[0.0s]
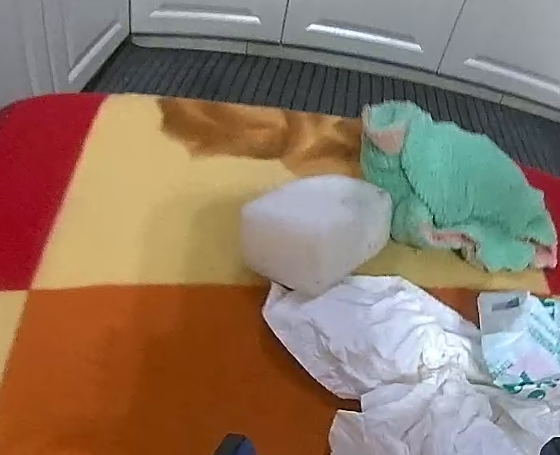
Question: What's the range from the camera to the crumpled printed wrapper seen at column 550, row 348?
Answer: About 15.6cm

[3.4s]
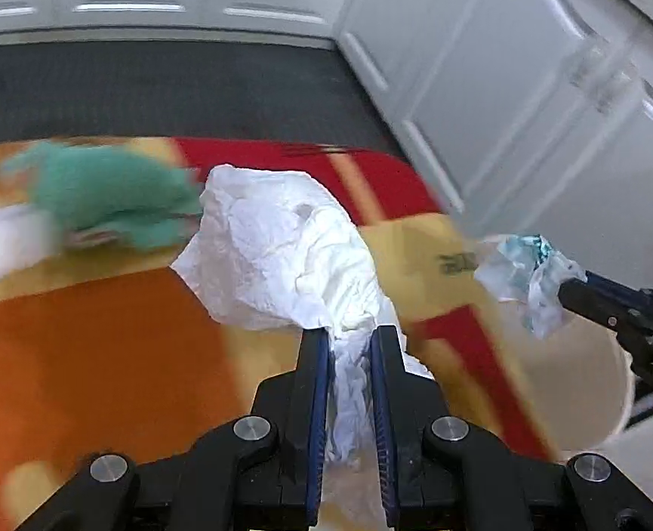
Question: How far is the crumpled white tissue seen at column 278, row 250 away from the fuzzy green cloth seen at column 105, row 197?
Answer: About 14.8cm

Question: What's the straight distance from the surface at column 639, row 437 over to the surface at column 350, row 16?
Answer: About 140.3cm

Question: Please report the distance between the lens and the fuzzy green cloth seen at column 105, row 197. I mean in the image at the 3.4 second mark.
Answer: About 23.6cm

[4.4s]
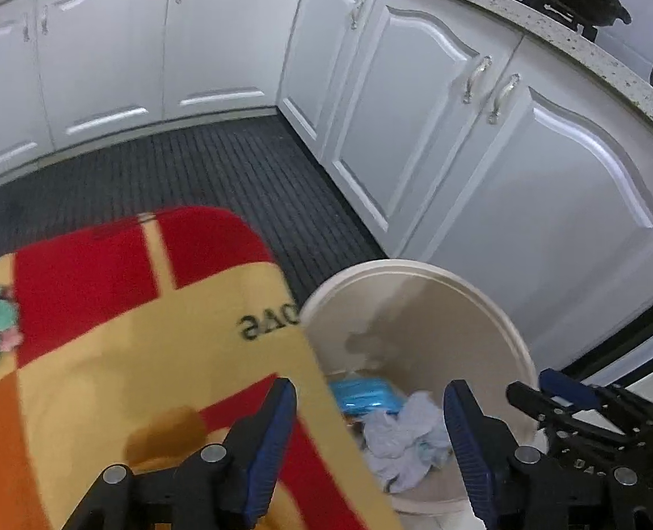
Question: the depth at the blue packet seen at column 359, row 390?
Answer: About 47.3cm

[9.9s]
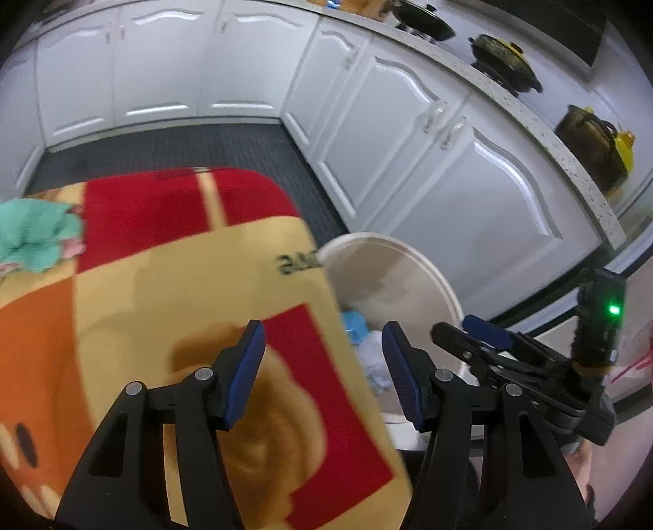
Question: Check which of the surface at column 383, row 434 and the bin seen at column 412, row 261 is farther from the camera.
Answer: The bin seen at column 412, row 261

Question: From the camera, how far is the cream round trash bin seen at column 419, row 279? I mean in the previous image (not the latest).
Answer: About 38.7cm

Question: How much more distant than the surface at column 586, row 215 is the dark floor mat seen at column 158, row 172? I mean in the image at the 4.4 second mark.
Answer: About 63.8cm

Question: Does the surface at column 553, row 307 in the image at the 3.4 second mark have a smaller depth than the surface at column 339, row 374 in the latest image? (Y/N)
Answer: N

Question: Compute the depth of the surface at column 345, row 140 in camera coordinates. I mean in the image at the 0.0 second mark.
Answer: About 28.4cm

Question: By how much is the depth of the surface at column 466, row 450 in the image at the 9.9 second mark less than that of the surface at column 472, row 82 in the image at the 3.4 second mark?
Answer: 89.6cm

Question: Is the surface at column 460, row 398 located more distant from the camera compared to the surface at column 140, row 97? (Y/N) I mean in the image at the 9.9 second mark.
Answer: N

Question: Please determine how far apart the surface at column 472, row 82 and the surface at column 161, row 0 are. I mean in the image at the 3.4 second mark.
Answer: About 90.9cm

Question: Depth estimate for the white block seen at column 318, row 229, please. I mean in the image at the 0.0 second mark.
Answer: About 19.2cm

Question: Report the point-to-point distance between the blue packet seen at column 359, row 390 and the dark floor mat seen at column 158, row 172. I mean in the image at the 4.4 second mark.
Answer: About 98.6cm

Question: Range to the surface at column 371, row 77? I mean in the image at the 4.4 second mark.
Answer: About 80.2cm

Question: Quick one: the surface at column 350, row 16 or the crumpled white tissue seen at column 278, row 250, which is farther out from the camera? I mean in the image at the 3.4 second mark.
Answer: The surface at column 350, row 16

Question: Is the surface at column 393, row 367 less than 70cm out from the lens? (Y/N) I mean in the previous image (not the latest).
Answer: Y

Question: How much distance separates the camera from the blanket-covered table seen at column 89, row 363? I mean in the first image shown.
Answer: About 18.1cm

